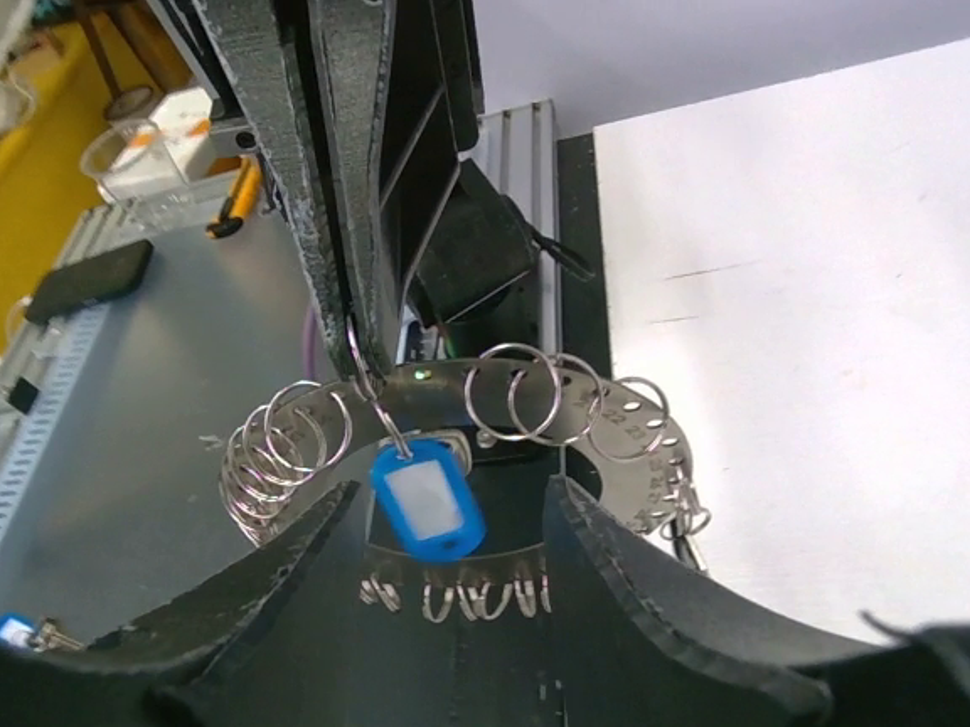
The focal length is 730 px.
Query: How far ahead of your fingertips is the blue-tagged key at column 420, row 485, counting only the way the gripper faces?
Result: 2.2 centimetres
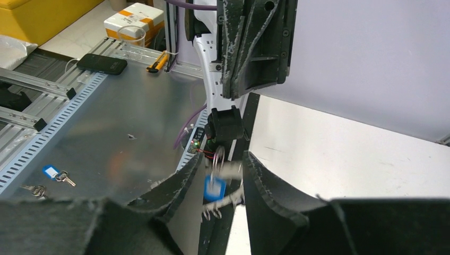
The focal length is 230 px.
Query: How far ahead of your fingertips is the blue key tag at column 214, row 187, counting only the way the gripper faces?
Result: 16.1 centimetres
